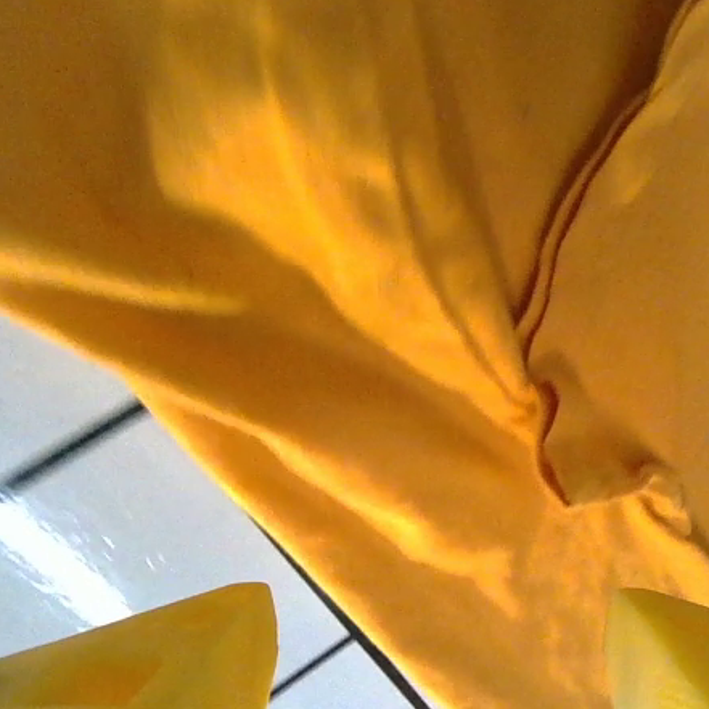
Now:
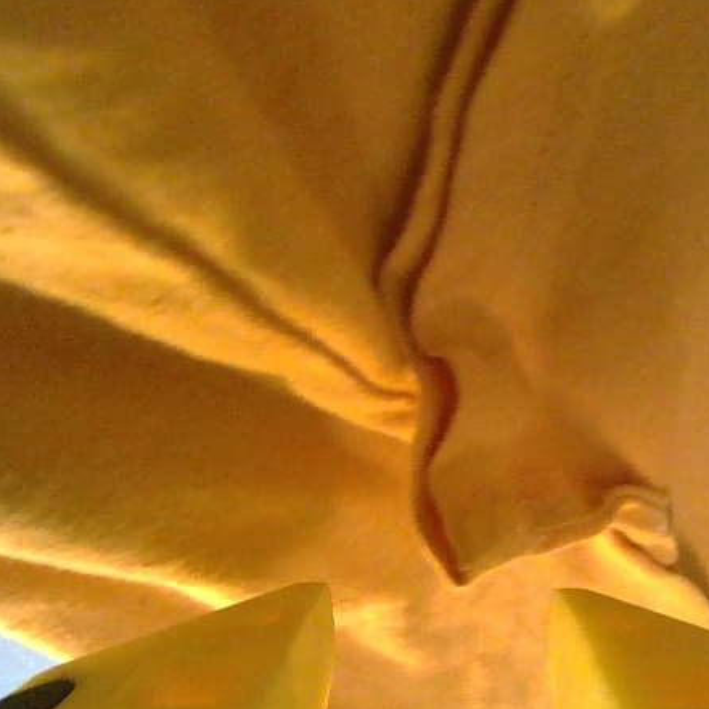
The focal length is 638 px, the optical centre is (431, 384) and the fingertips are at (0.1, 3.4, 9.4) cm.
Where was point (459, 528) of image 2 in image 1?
[563, 477]
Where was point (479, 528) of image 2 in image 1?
[574, 479]
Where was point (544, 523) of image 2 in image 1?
[607, 481]
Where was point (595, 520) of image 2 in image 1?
[635, 484]
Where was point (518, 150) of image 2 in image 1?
[584, 270]
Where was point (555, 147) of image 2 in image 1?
[601, 268]
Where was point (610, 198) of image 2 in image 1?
[632, 291]
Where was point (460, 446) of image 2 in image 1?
[559, 434]
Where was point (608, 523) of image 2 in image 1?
[641, 488]
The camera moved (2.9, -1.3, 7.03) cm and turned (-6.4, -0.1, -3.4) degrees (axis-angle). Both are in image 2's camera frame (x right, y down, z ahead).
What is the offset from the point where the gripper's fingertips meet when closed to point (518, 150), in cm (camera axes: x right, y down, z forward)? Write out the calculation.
Same point in image 1: (584, 270)
Lens distortion: small
With the camera's turn undone = (584, 270) rotated by (6.4, 0.1, 3.4) degrees = (598, 204)
Shift in x = 598 - 518 = 80 px
Pixels from centre = 598 - 431 = 167 px
Depth = (focal length · move right - pixels from centre · move ahead) / shift = (638 · 2.9 - 167 · 7.03) / 80 = (1850.2 - 1174.01) / 80 = 676.19 / 80 = 8.5 cm
Right of the camera = (x - centre x) · depth / focal length = (518 - 431) · 8.5 / 638 = 1.2 cm
Down from the camera = (y - centre y) · depth / focal length = (150 - 384) · 8.5 / 638 = -3.1 cm
From the fingertips = (right, down, depth) - fingertips = (1.2, -3.1, 8.5) - (0.1, 3.4, 9.4) = (1.1, -6.5, -0.9) cm
If I closed now, would that point be between the fingertips? no
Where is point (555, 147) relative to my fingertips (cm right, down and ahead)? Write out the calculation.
Same point in image 1: (601, 268)
Lens distortion: small
With the camera's turn undone = (601, 268) rotated by (6.4, 0.1, 3.4) degrees = (616, 203)
Shift in x = 616 - 555 = 61 px
Pixels from centre = 616 - 431 = 185 px
Depth = (focal length · move right - pixels from centre · move ahead) / shift = (638 · 2.9 - 185 · 7.03) / 61 = (1850.2 - 1300.55) / 61 = 549.65 / 61 = 9.0 cm
Right of the camera = (x - centre x) · depth / focal length = (555 - 431) · 9.0 / 638 = 1.7 cm
Down from the camera = (y - centre y) · depth / focal length = (147 - 384) · 9.0 / 638 = -3.3 cm
From the fingertips = (right, down, depth) - fingertips = (1.7, -3.3, 9.0) - (0.1, 3.4, 9.4) = (1.6, -6.7, -0.4) cm
If I closed now, would that point be between the fingertips? no
